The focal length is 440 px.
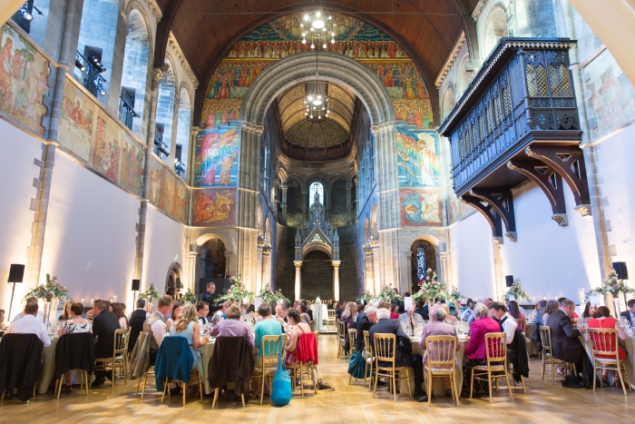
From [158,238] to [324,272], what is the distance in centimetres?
1673

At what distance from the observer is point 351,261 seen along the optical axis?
29078 mm

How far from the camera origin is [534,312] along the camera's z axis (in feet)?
33.5

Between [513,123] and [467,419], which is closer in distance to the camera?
[467,419]

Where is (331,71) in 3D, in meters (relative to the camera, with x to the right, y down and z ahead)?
(0.62, -6.18, 19.55)

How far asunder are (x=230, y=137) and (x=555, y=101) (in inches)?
508

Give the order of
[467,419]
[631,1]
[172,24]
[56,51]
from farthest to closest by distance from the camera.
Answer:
[172,24], [56,51], [467,419], [631,1]

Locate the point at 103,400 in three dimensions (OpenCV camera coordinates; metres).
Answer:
(-2.79, 2.46, 5.80)

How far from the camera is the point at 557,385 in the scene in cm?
655

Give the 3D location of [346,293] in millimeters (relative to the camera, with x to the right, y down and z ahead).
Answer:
(1919, 5313, 28922)

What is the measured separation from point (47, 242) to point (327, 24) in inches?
593

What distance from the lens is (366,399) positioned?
593 cm

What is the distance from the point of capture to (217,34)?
59.2 ft

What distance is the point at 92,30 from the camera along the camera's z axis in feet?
37.3

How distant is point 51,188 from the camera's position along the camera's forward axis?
844cm

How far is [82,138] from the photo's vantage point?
9727 millimetres

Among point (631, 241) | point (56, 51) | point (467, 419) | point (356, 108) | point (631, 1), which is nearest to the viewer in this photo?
point (631, 1)

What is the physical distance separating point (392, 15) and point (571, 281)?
1348 centimetres

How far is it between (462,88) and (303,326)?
41.1ft

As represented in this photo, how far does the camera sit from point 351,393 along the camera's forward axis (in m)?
6.32

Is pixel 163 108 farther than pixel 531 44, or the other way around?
pixel 163 108

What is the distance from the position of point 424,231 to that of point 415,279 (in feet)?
22.6
